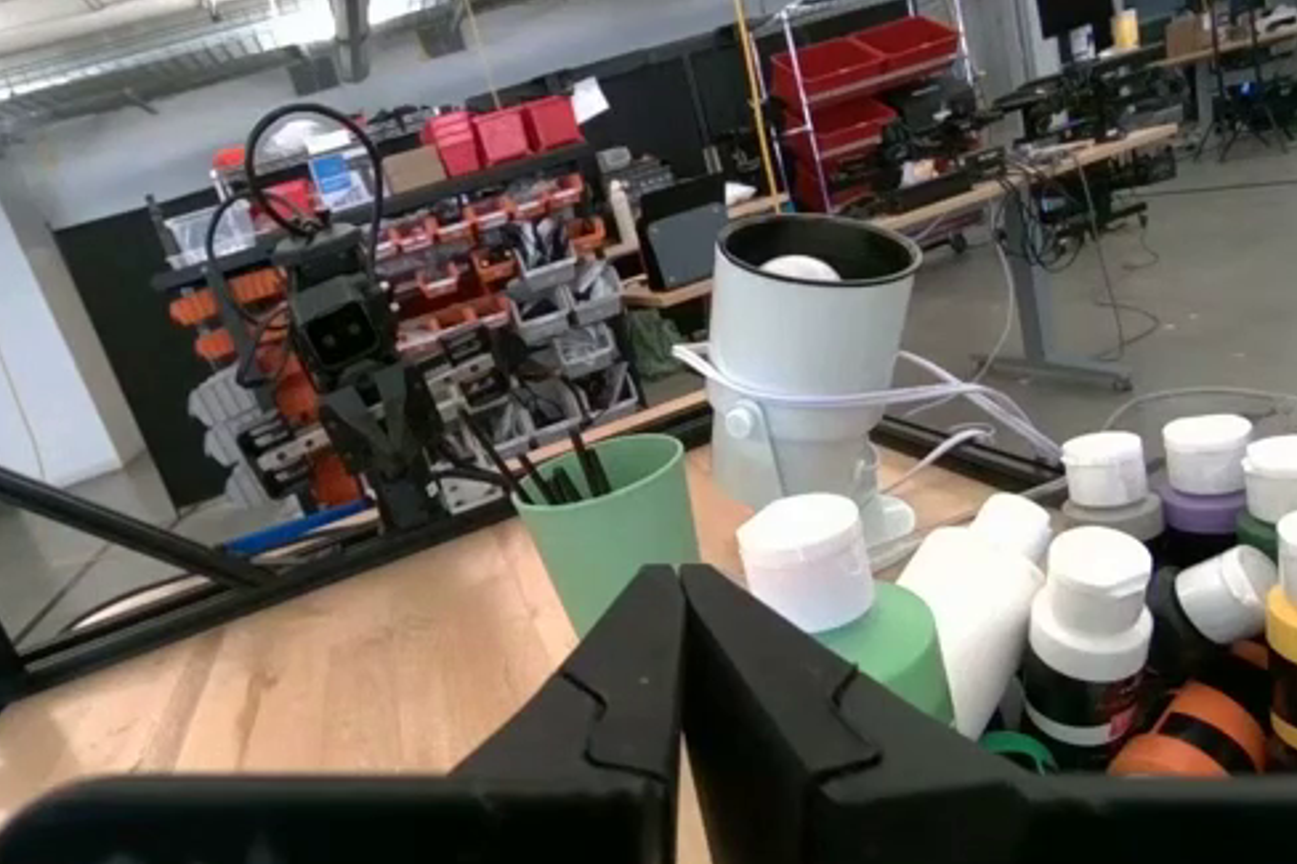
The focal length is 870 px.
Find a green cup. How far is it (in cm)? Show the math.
Position in the image: (623, 530)
Endpoints: (542, 563), (687, 490)
Size in pixels = √((687 - 542)² + (563 - 490)²) = 162 px
Physical size ≈ 7.6 cm
Distance from the camera = focal length × physical size / size in pixels = 870 × 7.6 / 162 = 40.8 cm
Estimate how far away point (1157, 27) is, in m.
5.205
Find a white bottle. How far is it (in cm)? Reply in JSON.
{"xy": [1091, 623], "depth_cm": 26.7}
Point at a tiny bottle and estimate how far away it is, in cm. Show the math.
Position in the image: (1202, 495)
Endpoints: (1200, 563), (1207, 417)
Size in pixels = √((1207 - 1200)² + (563 - 417)²) = 146 px
Physical size ≈ 5.2 cm
Distance from the camera = focal length × physical size / size in pixels = 870 × 5.2 / 146 = 31.0 cm
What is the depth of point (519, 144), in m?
2.185
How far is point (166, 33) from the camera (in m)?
4.258
